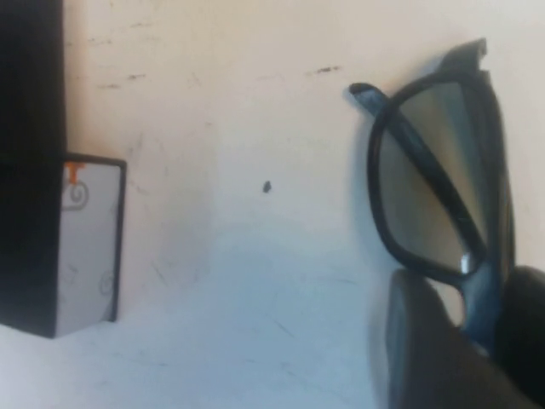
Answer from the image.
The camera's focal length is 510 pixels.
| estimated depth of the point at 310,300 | 18.5 centimeters |
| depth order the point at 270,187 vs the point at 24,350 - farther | The point at 24,350 |
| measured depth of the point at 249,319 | 19.3 centimeters |
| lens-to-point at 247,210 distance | 19.2 centimeters |
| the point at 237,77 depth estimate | 19.0 centimeters |
